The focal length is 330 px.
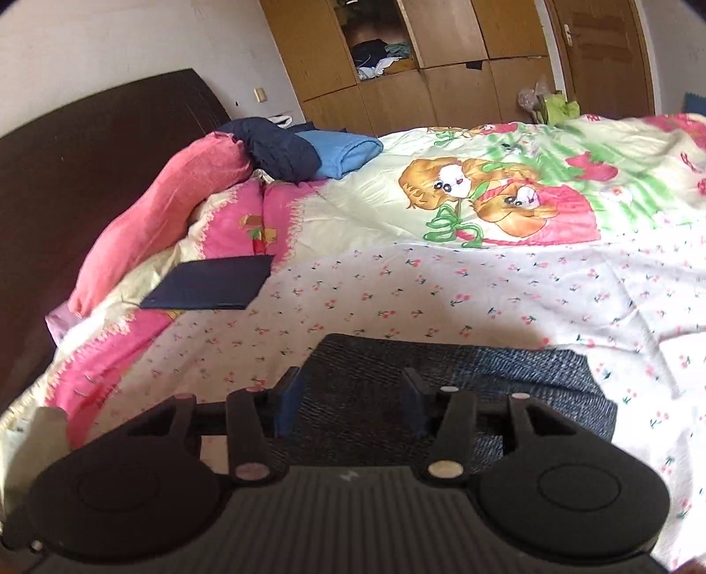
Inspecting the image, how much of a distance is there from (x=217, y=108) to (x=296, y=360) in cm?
119.5

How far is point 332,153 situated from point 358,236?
0.406 m

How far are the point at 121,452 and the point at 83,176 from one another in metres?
0.932

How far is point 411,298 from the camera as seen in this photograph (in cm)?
34.0

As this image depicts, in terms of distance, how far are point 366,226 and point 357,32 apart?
89.12 inches

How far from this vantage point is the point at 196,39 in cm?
103.0

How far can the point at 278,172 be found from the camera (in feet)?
2.341

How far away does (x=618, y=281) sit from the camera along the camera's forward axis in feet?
0.854

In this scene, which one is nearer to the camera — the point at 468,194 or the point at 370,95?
the point at 468,194

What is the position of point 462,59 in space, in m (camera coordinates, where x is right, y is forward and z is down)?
(0.659, 1.437, -1.391)

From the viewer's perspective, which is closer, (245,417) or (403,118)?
(245,417)

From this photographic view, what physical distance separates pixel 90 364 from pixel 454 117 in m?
2.056

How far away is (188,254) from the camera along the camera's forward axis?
2.085ft

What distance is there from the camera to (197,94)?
98.6 cm

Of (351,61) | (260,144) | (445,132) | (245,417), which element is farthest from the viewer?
(351,61)

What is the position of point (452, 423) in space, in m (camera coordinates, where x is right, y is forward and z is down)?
(0.025, 0.073, 0.030)

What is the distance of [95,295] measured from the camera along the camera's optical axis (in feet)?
1.580

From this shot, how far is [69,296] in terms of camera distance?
0.567 meters

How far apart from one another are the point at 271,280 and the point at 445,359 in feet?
1.128

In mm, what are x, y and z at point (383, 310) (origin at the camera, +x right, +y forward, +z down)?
(36, 343, 11)

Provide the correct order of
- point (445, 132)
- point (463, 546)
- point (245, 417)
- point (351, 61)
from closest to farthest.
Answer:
point (463, 546)
point (245, 417)
point (445, 132)
point (351, 61)

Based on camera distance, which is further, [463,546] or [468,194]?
[468,194]

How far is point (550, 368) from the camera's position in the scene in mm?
167
